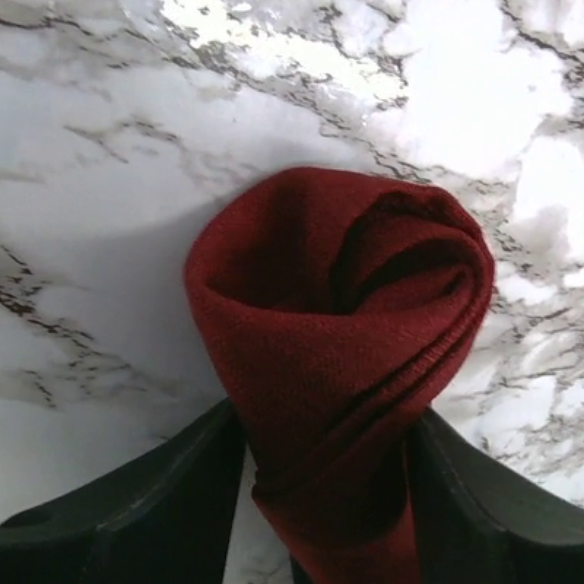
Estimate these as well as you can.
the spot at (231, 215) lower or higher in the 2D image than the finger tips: higher
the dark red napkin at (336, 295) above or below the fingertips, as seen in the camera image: above
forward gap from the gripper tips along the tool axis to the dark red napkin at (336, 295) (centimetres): 1.4
